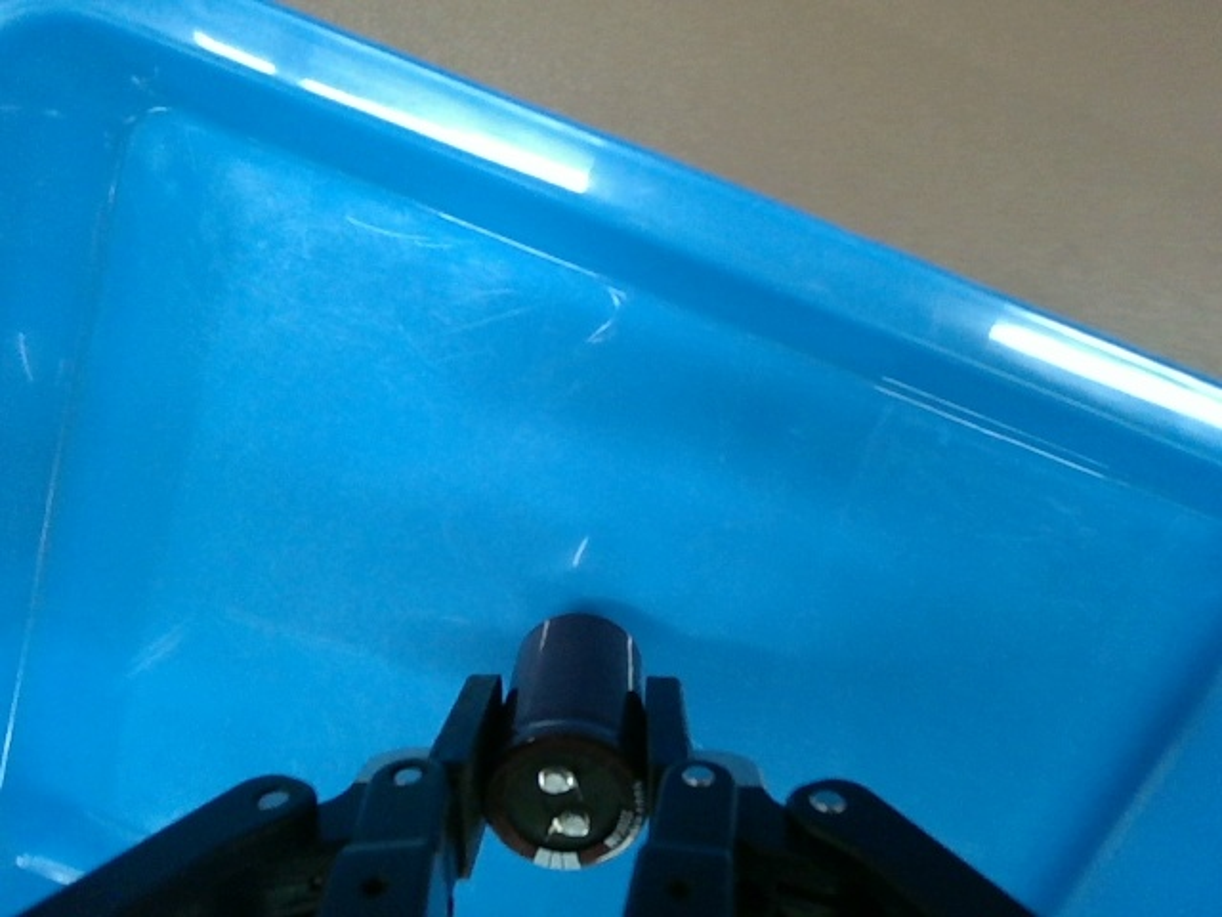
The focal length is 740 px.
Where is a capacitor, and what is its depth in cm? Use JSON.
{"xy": [569, 736], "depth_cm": 12.9}
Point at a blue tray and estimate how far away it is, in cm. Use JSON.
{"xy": [382, 383], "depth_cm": 17.1}
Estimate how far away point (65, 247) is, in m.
0.161
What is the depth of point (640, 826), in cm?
13.0
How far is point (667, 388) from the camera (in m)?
0.168
